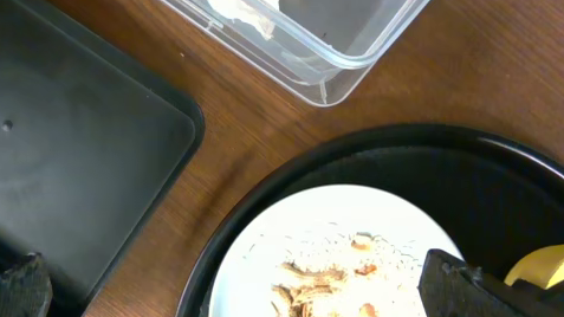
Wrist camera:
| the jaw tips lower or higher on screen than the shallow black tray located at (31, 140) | Lower |
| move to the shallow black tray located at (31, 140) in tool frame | 15.7 cm to the left, 5.7 cm down, 18.7 cm forward |
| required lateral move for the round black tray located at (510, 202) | Right |
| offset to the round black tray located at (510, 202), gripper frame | 20.6 cm to the right, 10.0 cm down, 16.8 cm forward |
